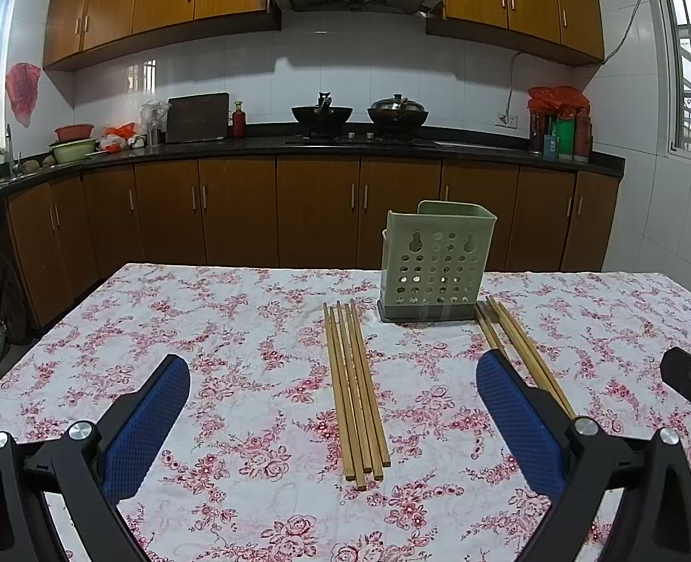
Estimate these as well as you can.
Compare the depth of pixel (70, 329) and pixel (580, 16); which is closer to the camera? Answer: Pixel (70, 329).
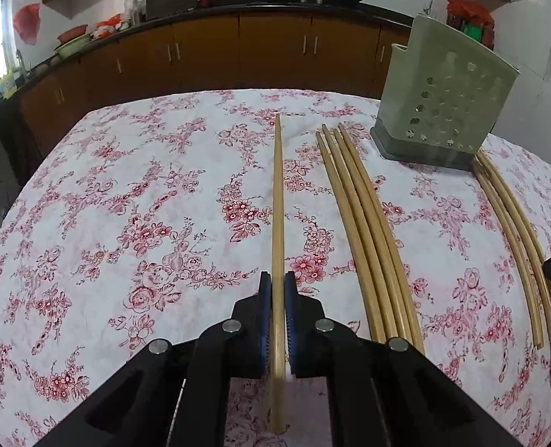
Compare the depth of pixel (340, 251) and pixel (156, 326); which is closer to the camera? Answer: Pixel (156, 326).
